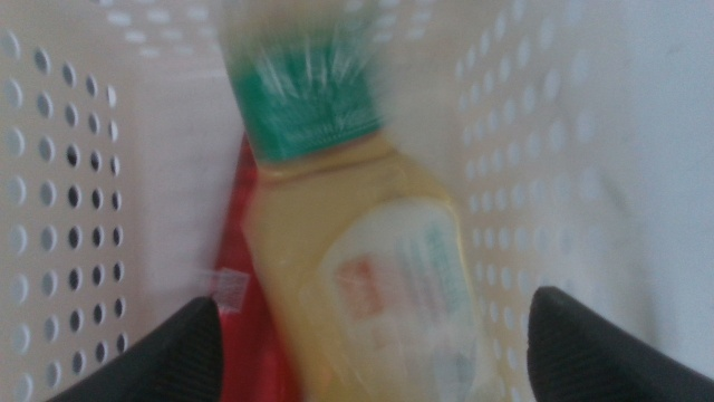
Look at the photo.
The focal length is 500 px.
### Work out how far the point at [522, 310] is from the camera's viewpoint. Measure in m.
0.205 m.

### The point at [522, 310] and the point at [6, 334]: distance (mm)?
177 mm.

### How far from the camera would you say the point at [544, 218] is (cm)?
19.4 cm.

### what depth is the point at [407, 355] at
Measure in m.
0.211 m.

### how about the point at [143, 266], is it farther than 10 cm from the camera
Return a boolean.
True

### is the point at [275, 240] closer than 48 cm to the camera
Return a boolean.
True

